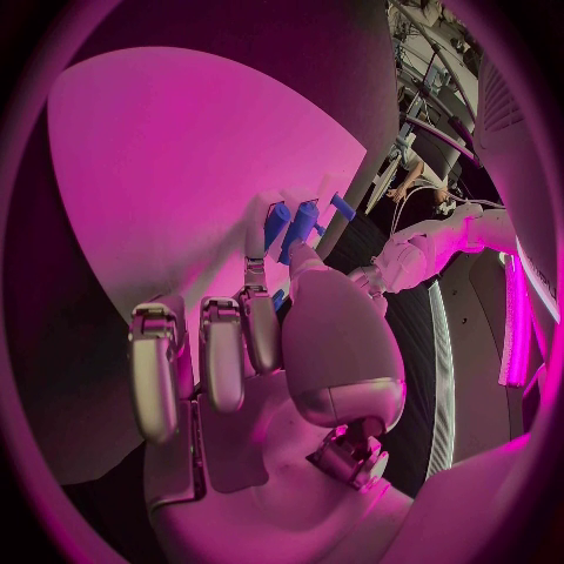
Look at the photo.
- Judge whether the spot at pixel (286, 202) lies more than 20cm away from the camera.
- no
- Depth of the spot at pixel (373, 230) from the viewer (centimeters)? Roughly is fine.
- 191cm
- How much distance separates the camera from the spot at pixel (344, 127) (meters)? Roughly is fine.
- 0.15m
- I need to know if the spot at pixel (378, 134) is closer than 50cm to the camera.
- yes
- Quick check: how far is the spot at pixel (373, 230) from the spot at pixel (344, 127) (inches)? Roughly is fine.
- 87in
